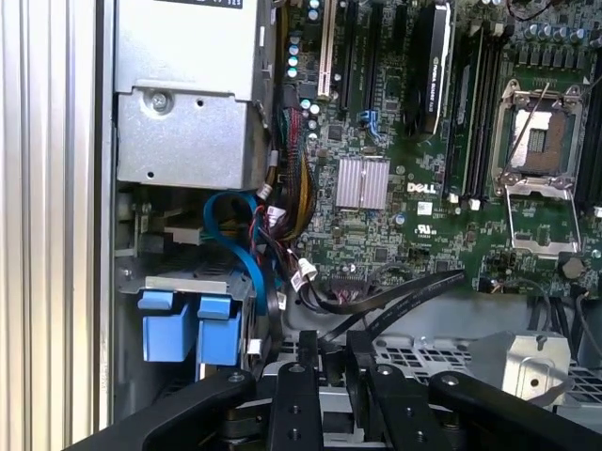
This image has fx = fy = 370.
Which side should I shove the grey metal power supply box seen at column 189, row 94 from, left or right, so it slides out of the frame across the closer side edge? right
In a 1x2 grid whose cells are indexed by decreasing x, which cell contains the grey metal power supply box seen at column 189, row 94, column 1 or column 0? column 1
